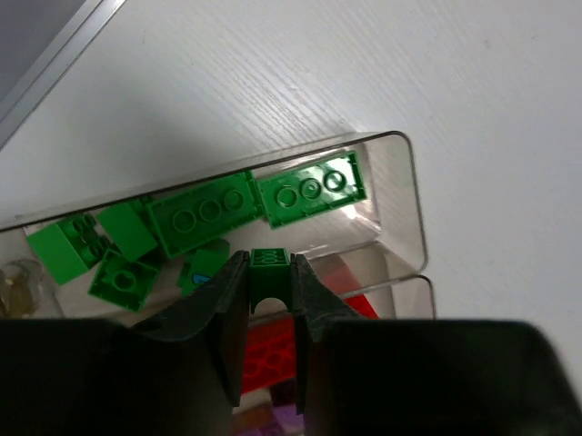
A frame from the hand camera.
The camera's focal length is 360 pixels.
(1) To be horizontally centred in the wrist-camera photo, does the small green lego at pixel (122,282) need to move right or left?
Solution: right
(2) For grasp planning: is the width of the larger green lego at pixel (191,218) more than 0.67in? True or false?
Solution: true
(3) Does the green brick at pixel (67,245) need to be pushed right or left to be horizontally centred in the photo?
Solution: right
